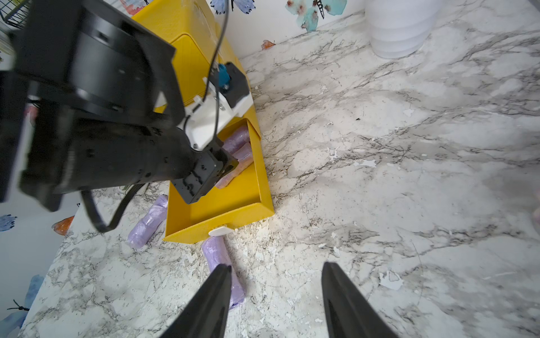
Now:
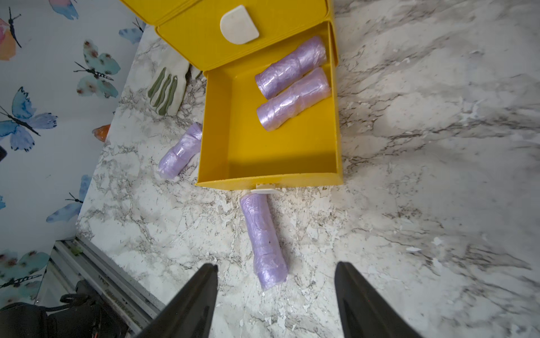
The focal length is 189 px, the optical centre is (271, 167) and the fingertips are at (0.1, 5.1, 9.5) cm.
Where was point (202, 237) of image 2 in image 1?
[171, 293]
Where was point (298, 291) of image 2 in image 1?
[255, 308]
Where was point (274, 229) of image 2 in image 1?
[231, 262]
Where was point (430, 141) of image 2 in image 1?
[318, 174]
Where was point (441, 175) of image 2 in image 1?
[327, 193]
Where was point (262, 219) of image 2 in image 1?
[220, 255]
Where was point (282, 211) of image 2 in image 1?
[236, 247]
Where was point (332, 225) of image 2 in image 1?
[272, 246]
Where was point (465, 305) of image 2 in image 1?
[355, 271]
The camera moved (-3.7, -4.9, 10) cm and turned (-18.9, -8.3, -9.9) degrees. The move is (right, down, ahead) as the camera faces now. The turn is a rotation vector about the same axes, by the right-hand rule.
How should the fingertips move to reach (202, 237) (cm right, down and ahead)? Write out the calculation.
In image 1: (171, 293)
Lens distortion: small, but non-square pixels can throw off triangulation
Depth ≈ 31.1 cm
Right of the camera ≈ -11.2 cm
Down from the camera ≈ 10.6 cm
From the fingertips = (right, down, depth) − fingertips = (-11.2, 10.6, 31.1) − (0.1, 5.1, 9.5) = (-11.3, 5.5, 21.6) cm
Between the fingers? no
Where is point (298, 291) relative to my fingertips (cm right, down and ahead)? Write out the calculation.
In image 1: (255, 308)
Lens distortion: small
With the camera's turn undone = (255, 308) rotated by (18.9, 8.3, 9.9) degrees = (268, 226)
Disparity in y = 226 − 291 = -65 px
Pixels from centre = 226 − 167 = 59 px
Depth = (focal length × move down − pixels from centre × move ahead) ÷ disparity = (189 × (-4.9) − 59 × 10) ÷ (-65) = (-926.1 − 590) ÷ (-65) = -1516.1 ÷ (-65) = 23.3 cm
Right of the camera ≈ 3.4 cm
Down from the camera ≈ 14.1 cm
From the fingertips = (right, down, depth) − fingertips = (3.4, 14.1, 23.3) − (0.1, 5.1, 9.5) = (3.3, 9.0, 13.8) cm
Between the fingers? no
